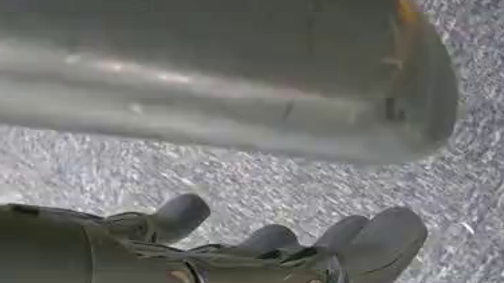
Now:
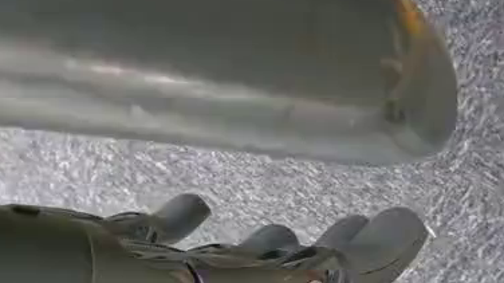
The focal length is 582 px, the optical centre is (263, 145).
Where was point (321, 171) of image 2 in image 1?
[349, 173]
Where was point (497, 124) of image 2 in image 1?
out of view
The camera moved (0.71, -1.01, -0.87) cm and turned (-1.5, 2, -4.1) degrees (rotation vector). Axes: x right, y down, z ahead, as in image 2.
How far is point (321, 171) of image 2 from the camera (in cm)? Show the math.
Match in image 1: (349, 173)
Lens distortion: small
Corrected for the turn = (349, 173) rotated by (1.5, -2, 4.1) degrees = (327, 163)
Parallax in y = 163 - 171 = -8 px, too small to triangulate
Estimated depth ≈ 77.1 cm
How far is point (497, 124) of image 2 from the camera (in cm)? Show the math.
Match in image 1: out of view, so can't triangulate
Estimated depth ≈ 62.1 cm
